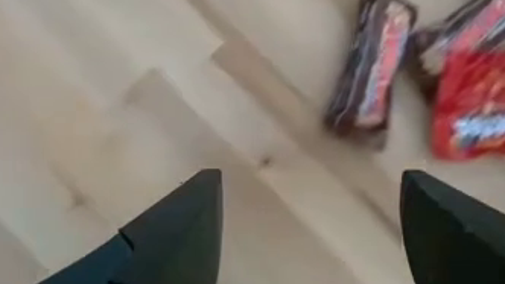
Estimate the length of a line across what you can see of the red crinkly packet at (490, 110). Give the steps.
Actual span ≈ 6.4 cm
Edge pixels: (490, 52), (490, 152)
Apparent span = 152 - 52 = 100 px
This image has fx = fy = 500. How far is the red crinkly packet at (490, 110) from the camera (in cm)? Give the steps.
Depth = focal length · actual span / apparent span = 500 · 6.4 / 100 = 32.0 cm
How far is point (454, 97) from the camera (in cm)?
30.9
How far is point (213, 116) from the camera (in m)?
0.32
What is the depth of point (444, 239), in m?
0.09
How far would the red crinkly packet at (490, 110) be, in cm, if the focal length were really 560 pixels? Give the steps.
Depth = focal length · actual span / apparent span = 560 · 6.4 / 100 = 35.8 cm
